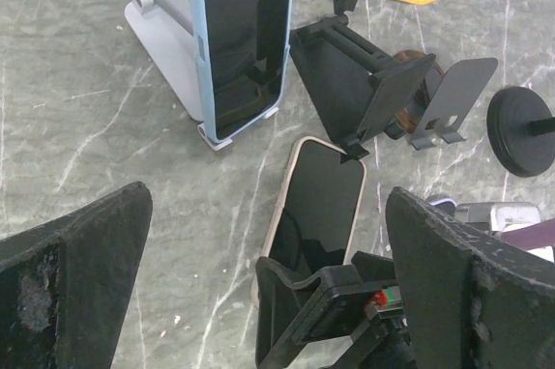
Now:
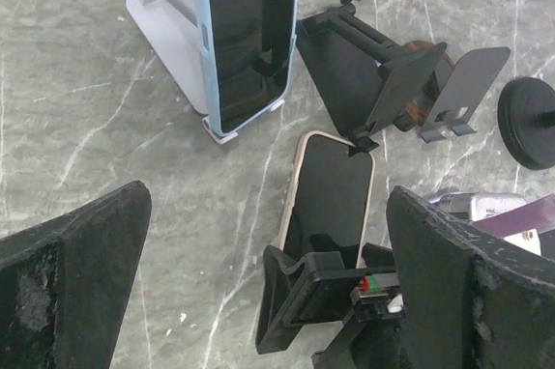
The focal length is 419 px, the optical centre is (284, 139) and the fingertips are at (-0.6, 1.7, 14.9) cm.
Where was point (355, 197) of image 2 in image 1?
[345, 203]
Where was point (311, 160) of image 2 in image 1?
[304, 166]
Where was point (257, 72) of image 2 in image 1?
[252, 80]
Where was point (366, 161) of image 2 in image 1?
[357, 168]
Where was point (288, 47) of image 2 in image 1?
[282, 56]
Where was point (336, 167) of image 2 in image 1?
[328, 173]
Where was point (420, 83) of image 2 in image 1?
[410, 92]
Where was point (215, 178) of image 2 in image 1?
[210, 183]
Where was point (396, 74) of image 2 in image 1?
[387, 84]
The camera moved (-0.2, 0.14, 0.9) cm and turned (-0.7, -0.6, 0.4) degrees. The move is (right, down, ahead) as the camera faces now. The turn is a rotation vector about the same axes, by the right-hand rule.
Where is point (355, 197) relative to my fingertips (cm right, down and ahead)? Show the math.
Same point in image 1: (345, 203)
Lens distortion: small
Without the rotation = (345, 203) rotated by (0.7, 0.6, -0.4) degrees = (350, 197)
Disparity in x = 350 - 355 = -5 px, too small to triangulate
Depth ≈ 37.1 cm
Right of the camera = (x - centre x) * depth / focal length = (355 - 284) * 37.1 / 419 = 6.3 cm
Down from the camera = (y - centre y) * depth / focal length = (197 - 139) * 37.1 / 419 = 5.1 cm
From the fingertips = (right, down, depth) - fingertips = (6.3, 5.1, 37.1) - (-0.6, 1.7, 14.9) = (6.9, 3.4, 22.2) cm
Would closing now pinch that exact spot? no
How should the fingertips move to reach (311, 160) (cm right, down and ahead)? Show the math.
Same point in image 1: (304, 166)
Lens distortion: small
Without the rotation = (304, 166) rotated by (0.7, 0.6, -0.4) degrees = (309, 161)
Disparity in x = 309 - 311 = -2 px, too small to triangulate
Depth ≈ 36.0 cm
Right of the camera = (x - centre x) * depth / focal length = (311 - 284) * 36.0 / 419 = 2.3 cm
Down from the camera = (y - centre y) * depth / focal length = (160 - 139) * 36.0 / 419 = 1.8 cm
From the fingertips = (right, down, depth) - fingertips = (2.3, 1.8, 36.0) - (-0.6, 1.7, 14.9) = (2.9, 0.1, 21.1) cm
Would closing now pinch that exact spot? no
